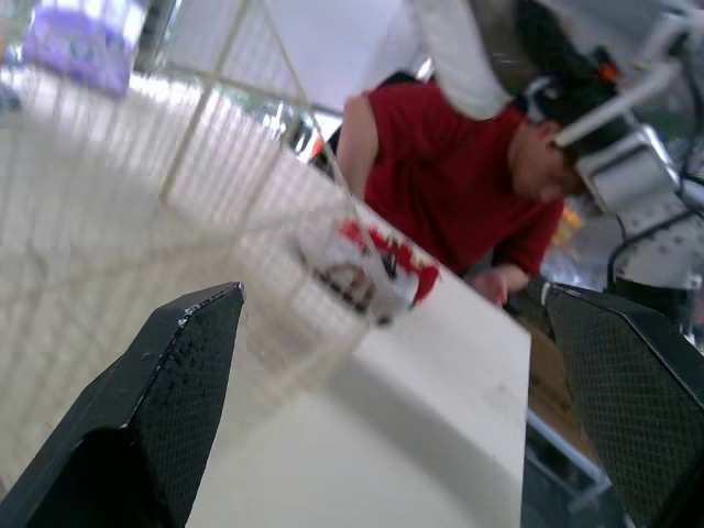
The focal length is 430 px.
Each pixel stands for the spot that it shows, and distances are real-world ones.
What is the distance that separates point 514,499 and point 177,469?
39.1 cm

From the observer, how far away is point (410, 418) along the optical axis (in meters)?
0.378

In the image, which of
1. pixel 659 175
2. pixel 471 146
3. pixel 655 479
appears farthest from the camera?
pixel 471 146

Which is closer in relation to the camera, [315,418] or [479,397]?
[315,418]

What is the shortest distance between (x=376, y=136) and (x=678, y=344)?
88.5cm

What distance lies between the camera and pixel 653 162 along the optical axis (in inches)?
11.85

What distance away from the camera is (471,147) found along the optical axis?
0.947 m

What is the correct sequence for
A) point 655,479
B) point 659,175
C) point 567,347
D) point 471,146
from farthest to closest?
point 471,146
point 659,175
point 567,347
point 655,479

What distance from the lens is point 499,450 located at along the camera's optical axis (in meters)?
0.420

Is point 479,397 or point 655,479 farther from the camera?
point 479,397

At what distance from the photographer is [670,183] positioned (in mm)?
305

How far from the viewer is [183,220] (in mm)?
421

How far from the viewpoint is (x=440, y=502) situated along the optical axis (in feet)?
1.051

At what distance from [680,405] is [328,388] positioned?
30.7 centimetres

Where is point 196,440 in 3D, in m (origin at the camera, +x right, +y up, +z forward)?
(-0.027, -0.031, 0.073)

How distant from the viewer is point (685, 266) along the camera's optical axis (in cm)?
32.1

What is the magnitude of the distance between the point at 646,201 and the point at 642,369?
0.306 metres

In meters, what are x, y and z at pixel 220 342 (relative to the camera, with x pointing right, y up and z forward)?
(-0.027, -0.016, 0.086)

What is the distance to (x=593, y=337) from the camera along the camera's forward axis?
0.264ft

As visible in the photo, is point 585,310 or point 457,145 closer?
point 585,310

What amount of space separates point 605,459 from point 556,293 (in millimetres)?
35

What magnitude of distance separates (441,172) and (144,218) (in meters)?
0.712

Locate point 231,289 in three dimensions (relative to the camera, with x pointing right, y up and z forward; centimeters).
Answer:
(-2.7, -0.6, 9.5)
